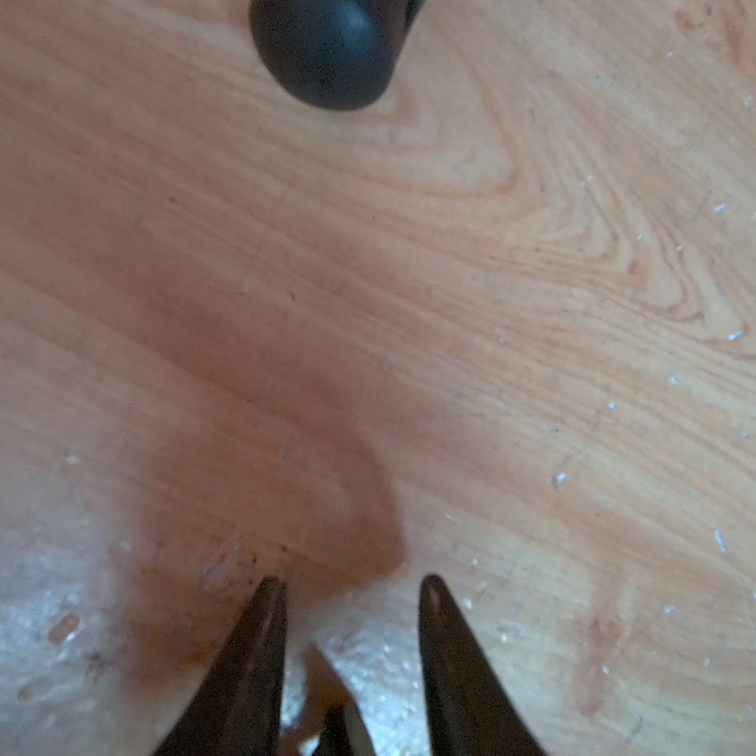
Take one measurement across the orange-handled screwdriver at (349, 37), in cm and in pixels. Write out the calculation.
Real size ~ 2.8 cm
Endpoints: (253, 37), (407, 37)
Size in pixels = 407 - 253 = 154 px
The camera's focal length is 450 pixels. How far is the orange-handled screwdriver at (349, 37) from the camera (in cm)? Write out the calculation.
Distance = focal length * real size / size in pixels = 450 * 2.8 / 154 = 8.2 cm
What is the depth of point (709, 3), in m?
0.136
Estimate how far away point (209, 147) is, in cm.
9.3
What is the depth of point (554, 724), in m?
0.112
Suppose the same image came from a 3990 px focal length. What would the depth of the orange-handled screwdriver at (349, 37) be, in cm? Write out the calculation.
Distance = focal length * real size / size in pixels = 3990 * 2.8 / 154 = 72.5 cm
